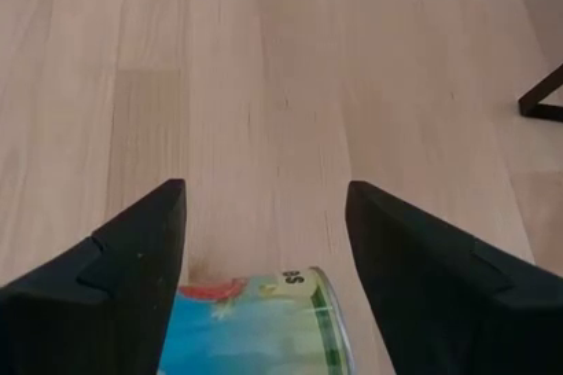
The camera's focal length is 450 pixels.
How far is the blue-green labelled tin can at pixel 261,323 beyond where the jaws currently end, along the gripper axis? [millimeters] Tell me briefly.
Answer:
Close to 37mm.
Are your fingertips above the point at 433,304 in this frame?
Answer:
Yes.
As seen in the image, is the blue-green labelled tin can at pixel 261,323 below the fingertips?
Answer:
Yes.
